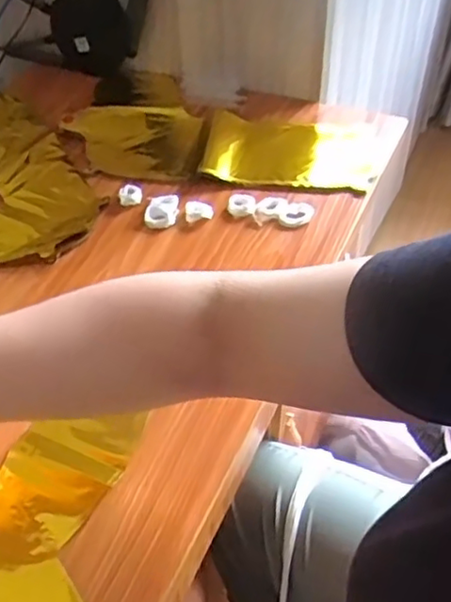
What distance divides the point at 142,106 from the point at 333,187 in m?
0.269

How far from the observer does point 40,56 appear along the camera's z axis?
3.114ft

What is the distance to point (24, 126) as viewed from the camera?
869 mm

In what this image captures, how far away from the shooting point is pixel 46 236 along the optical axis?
0.696 m

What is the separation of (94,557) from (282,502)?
32.0cm

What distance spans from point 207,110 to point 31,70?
1.093 ft

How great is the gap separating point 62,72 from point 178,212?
1.247 ft

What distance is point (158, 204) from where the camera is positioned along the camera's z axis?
70.3 centimetres

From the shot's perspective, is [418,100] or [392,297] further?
[418,100]

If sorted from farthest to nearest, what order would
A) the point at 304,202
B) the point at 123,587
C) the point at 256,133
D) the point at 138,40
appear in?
the point at 138,40
the point at 256,133
the point at 304,202
the point at 123,587

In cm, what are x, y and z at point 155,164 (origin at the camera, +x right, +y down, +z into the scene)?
(-9.3, -17.8, 84.7)

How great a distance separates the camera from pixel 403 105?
2.286 meters

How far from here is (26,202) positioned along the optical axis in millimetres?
733

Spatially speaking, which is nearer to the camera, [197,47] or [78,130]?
[78,130]

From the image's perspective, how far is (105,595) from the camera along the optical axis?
0.440 metres

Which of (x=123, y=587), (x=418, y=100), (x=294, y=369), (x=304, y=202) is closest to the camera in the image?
(x=294, y=369)

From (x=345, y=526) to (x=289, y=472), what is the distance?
0.085 meters

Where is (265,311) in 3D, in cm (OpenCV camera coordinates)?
(2.3, 0.7, 39.3)

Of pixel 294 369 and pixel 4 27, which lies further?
pixel 4 27

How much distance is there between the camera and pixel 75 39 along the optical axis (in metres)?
0.909

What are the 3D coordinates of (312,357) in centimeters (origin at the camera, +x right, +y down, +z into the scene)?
(5.2, 3.5, 39.6)

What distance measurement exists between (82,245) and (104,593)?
359 millimetres

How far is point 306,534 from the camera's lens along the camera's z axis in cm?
70.9
